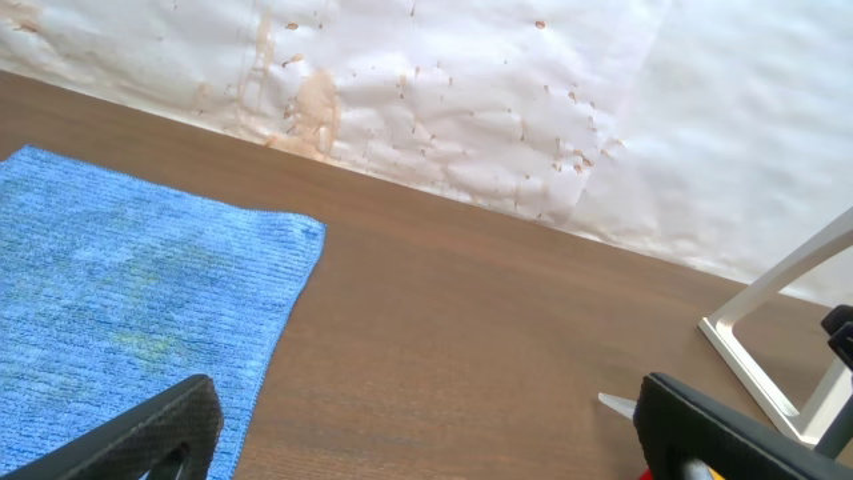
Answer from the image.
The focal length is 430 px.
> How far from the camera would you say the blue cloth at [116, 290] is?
309 mm
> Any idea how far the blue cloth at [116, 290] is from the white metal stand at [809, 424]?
587 mm
